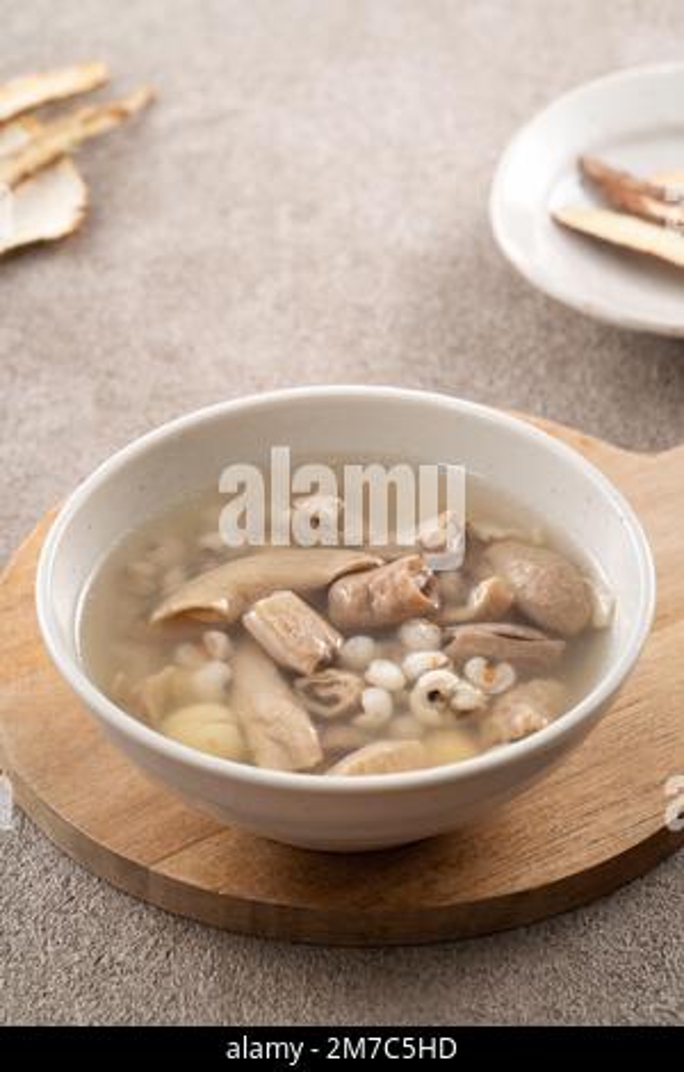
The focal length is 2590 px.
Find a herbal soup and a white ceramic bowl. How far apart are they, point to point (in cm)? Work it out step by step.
Herbal soup: at (347, 637), depth ≈ 68.9 cm
White ceramic bowl: at (347, 434), depth ≈ 73.9 cm
Difference in the image plane ≈ 5.6 cm
Depth difference = 73.9 − 68.9 = 5.0 cm
Total distance = √(difference in the image plane² + depth difference²) = √(5.6² + 5.0²) = 7.5 cm
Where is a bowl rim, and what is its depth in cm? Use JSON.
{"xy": [338, 781], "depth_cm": 61.5}
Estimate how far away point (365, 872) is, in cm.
67.0
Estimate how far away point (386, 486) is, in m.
0.738
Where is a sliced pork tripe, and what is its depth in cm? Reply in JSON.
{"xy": [258, 580], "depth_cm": 69.8}
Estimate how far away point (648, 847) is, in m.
0.681
